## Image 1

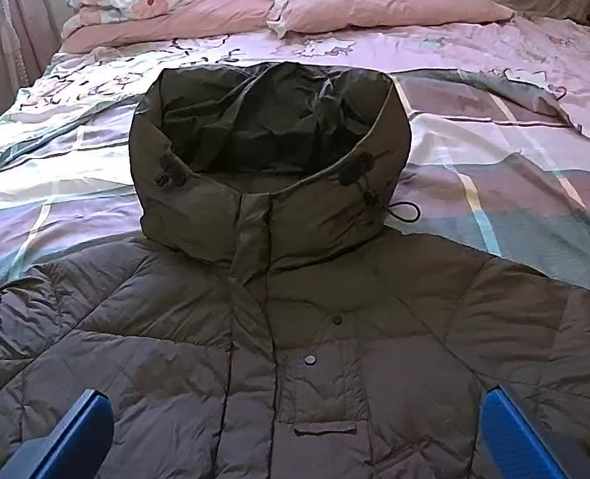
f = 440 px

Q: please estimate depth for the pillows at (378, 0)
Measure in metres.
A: About 1.030 m from the camera.
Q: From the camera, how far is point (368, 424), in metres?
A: Point (368, 424) sits about 0.328 m away.
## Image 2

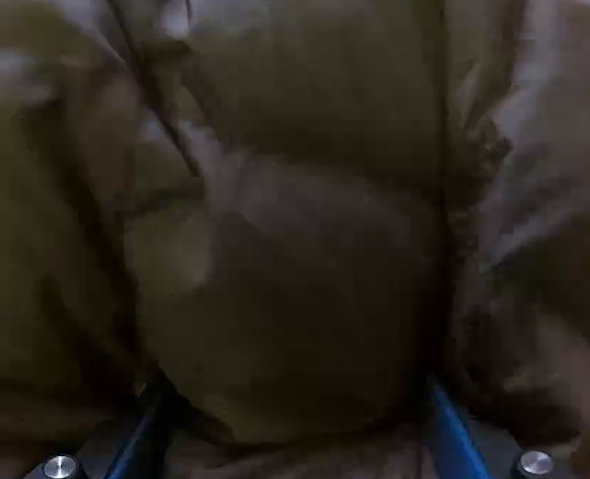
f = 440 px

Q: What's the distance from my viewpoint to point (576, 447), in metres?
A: 0.071 m.
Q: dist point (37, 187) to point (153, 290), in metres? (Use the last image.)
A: They're about 0.030 m apart.
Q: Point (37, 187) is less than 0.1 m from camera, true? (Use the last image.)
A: Yep
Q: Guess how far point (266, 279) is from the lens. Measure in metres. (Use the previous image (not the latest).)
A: 0.443 m, roughly.
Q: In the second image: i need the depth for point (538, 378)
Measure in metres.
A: Roughly 0.075 m.
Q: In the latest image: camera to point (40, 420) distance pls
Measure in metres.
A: Roughly 0.078 m from the viewpoint.
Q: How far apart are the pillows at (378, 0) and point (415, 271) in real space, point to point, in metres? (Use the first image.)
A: ~0.895 m
